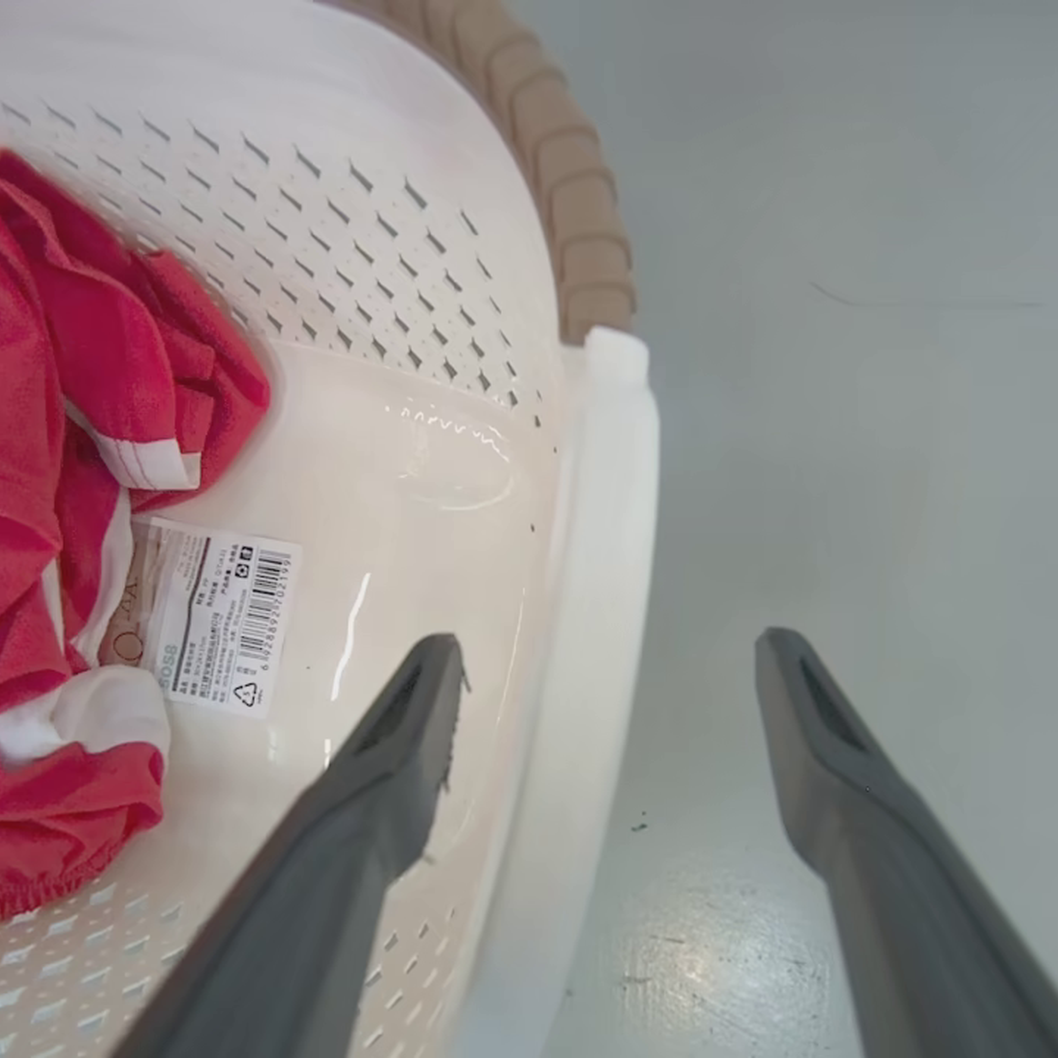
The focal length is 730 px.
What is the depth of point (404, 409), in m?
0.226
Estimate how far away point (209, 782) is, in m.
0.216
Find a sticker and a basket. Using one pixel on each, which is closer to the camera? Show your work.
Sticker: pixel (200, 619), depth: about 21.7 cm
Basket: pixel (350, 152), depth: about 13.8 cm
Comparison: 13.8 < 21.7
Closer to the camera: basket
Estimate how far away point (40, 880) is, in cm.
18.2
